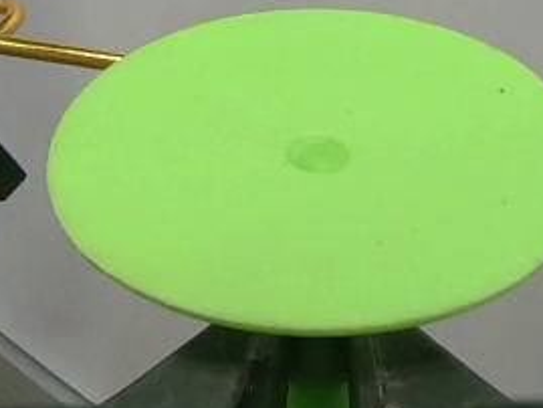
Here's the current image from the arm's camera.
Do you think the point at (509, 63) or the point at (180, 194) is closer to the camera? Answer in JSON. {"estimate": "point at (180, 194)"}
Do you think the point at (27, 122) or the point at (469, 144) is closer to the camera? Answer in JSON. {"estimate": "point at (469, 144)"}
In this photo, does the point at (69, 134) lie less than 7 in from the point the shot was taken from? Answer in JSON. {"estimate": true}
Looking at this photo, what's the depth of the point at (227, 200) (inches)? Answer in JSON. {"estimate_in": 4}
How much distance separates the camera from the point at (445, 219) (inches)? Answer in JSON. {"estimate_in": 4}
